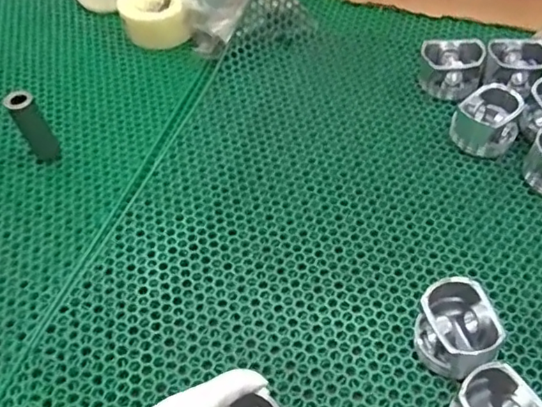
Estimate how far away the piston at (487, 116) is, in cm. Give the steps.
Edges: (492, 82), (491, 159)
True span ≈ 8.8 cm
Span in pixels = √((492 − 491)² + (159 − 82)²) = 77 px
Focal length ≈ 550 px
Distance = focal length × true span ÷ span in pixels = 550 × 8.8 ÷ 77 = 62.9 cm
